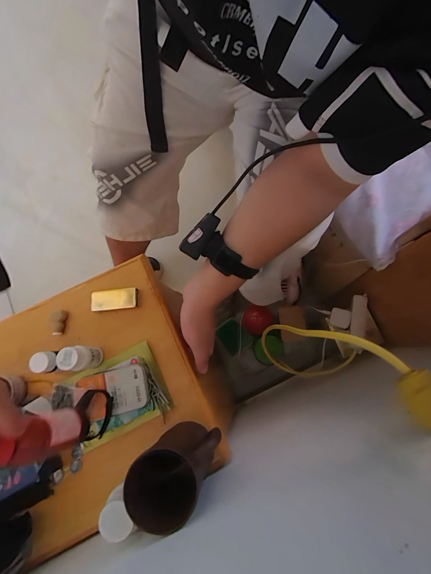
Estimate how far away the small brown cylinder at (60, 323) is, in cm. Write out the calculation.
Edge pixels: (60, 310), (60, 335)
True size ≈ 4.2 cm
Size in pixels = 335 - 310 = 25 px
Focal length ≈ 260 px
Distance from the camera = focal length * true size / size in pixels = 260 * 4.2 / 25 = 43.7 cm
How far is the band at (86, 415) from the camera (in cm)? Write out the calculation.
Edge pixels: (93, 389), (93, 439)
True size ≈ 7.3 cm
Size in pixels = 439 - 389 = 50 px
Distance from the camera = focal length * true size / size in pixels = 260 * 7.3 / 50 = 38.0 cm
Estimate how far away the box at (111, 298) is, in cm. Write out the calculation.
Edge pixels: (90, 302), (137, 297)
True size ≈ 7.9 cm
Size in pixels = sqrt((137 - 90)^2 + (302 - 297)^2) = 47 px
Distance from the camera = focal length * true size / size in pixels = 260 * 7.9 / 47 = 43.7 cm
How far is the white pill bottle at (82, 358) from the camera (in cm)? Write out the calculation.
Edge pixels: (55, 361), (103, 355)
True size ≈ 7.3 cm
Size in pixels = sqrt((103 - 55)^2 + (361 - 355)^2) = 48 px
Distance from the camera = focal length * true size / size in pixels = 260 * 7.3 / 48 = 39.5 cm
